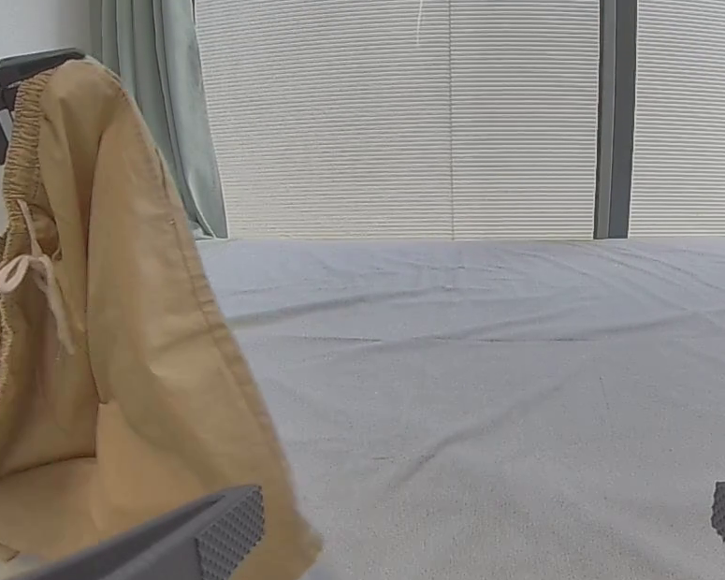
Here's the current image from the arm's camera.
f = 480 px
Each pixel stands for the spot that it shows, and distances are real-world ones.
The estimated distance from the point at (288, 336) to the point at (599, 483) is 59 centimetres.
As the crow flies, the point at (668, 237) to the point at (562, 475) is 111 centimetres.
Between the point at (668, 237) and the point at (288, 336), the more distant from the lens is the point at (668, 237).
